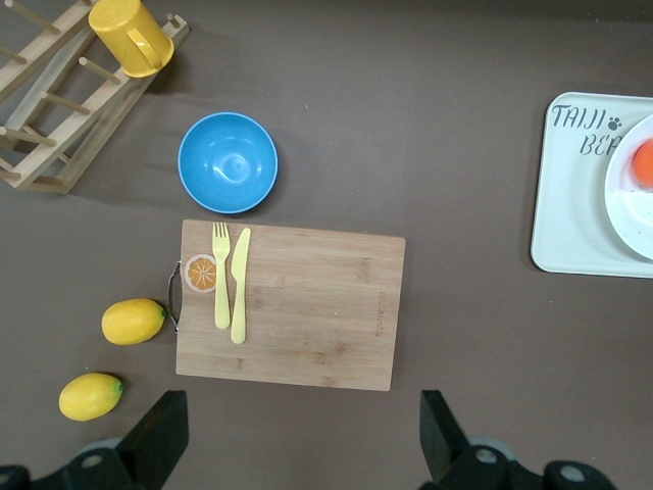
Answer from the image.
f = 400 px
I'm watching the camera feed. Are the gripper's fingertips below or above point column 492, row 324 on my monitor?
Below.
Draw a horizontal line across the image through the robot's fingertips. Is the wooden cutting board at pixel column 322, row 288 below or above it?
Above.
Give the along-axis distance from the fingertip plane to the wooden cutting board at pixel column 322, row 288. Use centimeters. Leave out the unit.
42.6
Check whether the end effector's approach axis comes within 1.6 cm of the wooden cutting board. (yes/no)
No.
